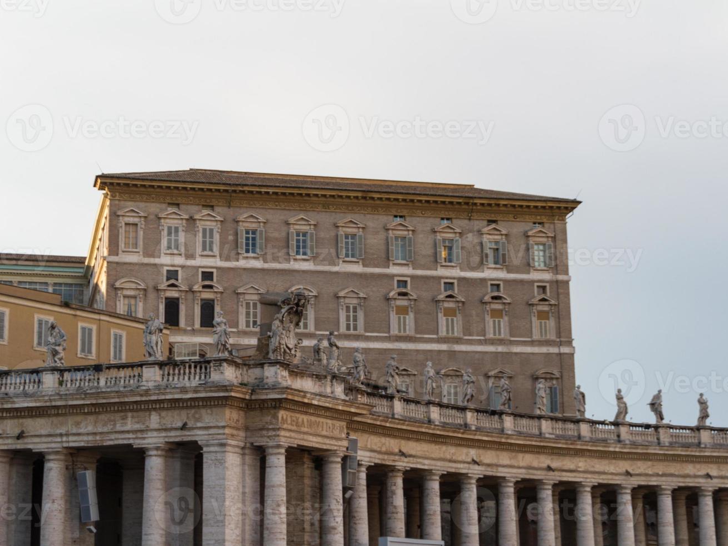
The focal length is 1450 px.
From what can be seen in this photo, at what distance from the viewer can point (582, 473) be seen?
2894 inches

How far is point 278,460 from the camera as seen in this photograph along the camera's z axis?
166ft

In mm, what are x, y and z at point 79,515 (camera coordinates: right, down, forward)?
(-10229, 8698, 52002)

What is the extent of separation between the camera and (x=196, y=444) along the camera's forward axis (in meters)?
50.9

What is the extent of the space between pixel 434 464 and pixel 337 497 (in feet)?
37.3

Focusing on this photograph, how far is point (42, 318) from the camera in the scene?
68.1 metres

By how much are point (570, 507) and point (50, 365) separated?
36.2 meters

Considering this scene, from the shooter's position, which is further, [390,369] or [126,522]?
[390,369]

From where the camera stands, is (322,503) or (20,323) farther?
(20,323)

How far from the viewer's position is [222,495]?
4934 centimetres

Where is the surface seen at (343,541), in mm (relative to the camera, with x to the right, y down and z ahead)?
(-785, 10239, 55125)

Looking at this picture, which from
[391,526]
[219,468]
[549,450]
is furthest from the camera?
[549,450]

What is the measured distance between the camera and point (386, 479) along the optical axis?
2451 inches

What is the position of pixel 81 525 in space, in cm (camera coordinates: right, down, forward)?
(-1017, 908, 5213)

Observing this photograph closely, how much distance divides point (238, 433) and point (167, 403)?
2652mm

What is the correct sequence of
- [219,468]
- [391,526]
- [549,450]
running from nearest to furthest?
[219,468], [391,526], [549,450]

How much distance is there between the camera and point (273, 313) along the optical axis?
55.1 m

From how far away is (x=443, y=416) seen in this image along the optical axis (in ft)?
216

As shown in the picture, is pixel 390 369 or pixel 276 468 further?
pixel 390 369

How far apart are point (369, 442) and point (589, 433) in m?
18.9

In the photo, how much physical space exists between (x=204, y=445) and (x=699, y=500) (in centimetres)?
3789

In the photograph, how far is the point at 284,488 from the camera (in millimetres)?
50719

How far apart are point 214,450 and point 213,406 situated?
151 cm
